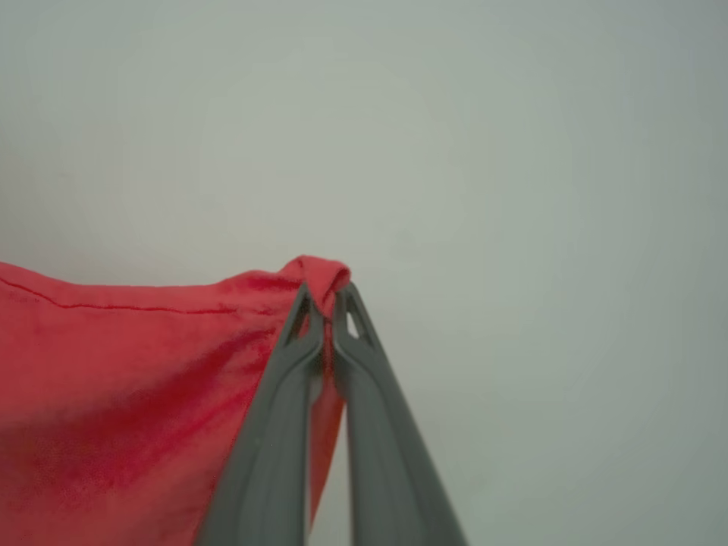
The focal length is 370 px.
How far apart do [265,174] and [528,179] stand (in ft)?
0.754

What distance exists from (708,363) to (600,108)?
0.230 metres

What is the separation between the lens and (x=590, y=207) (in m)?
0.326

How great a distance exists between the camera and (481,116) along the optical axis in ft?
1.058

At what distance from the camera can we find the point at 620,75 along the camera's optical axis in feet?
1.046

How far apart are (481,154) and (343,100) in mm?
128

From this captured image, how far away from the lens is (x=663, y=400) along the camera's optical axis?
0.330m

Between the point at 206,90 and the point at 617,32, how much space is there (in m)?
0.356

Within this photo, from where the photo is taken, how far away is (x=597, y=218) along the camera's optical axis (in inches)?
12.84

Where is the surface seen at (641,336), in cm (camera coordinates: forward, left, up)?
(32.9, -23.1, -5.3)

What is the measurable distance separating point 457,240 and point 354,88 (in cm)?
16.1

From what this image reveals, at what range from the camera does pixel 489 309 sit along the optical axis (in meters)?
0.349

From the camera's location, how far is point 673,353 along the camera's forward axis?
0.326 metres

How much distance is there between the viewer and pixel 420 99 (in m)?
0.322

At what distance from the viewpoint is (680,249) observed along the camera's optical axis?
12.84 inches

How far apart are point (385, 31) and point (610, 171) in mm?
223

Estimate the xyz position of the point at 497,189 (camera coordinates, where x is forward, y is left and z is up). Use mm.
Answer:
(330, -114, 72)

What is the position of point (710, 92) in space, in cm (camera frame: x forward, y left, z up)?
(32.2, -28.8, 15.0)
